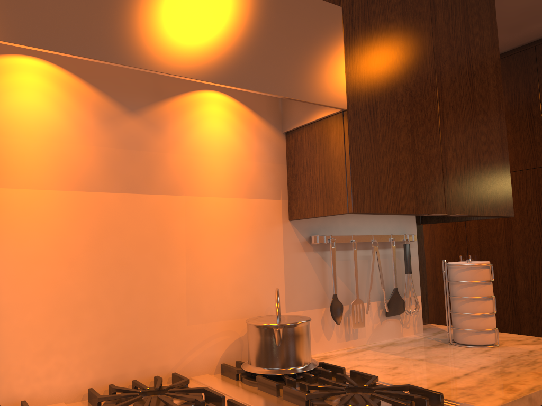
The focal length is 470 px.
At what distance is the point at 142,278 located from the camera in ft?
4.23

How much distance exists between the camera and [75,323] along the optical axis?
1181 millimetres

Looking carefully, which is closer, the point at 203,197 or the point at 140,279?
the point at 140,279

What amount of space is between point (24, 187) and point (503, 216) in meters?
1.64

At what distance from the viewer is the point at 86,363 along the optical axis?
119 centimetres

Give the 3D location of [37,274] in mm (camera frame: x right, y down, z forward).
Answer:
(-570, 174, 1144)

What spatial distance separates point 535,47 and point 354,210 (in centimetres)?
247

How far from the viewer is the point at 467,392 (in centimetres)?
113

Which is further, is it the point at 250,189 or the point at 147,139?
the point at 250,189

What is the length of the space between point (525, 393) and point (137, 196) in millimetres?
1098

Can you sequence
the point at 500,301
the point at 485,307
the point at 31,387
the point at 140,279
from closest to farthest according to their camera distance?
the point at 31,387 → the point at 140,279 → the point at 485,307 → the point at 500,301

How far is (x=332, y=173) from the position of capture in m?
1.43

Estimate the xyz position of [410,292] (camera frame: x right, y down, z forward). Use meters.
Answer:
(0.57, 0.36, 1.92)

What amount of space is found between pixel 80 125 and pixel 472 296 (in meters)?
1.37

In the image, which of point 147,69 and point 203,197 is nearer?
point 147,69

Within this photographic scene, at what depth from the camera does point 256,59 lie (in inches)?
47.6

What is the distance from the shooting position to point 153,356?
4.22 feet

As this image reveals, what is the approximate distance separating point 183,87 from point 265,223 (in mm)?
499

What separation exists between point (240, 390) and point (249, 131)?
31.3 inches

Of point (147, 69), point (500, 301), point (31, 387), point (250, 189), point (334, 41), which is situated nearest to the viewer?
point (147, 69)

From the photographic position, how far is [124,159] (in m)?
1.30

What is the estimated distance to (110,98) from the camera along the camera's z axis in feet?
4.24

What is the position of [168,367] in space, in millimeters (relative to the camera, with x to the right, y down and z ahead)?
(-285, 459, 1306)
